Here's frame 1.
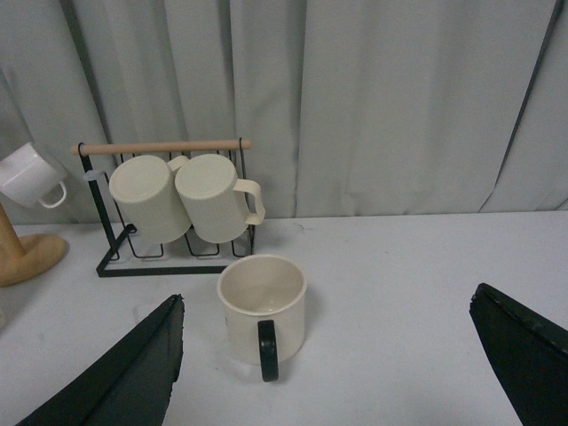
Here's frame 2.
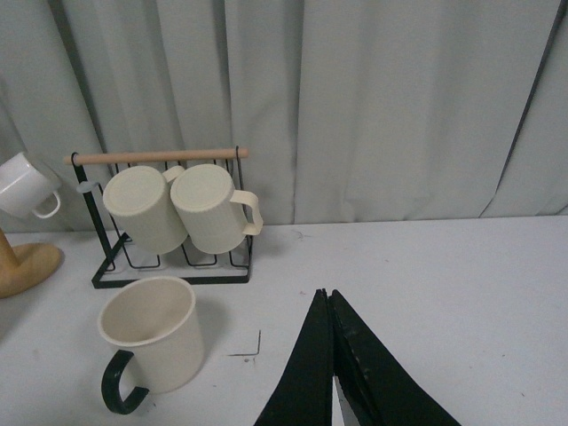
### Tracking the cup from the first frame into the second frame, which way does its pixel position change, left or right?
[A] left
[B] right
A

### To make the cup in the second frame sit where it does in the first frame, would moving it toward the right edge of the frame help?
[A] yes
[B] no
A

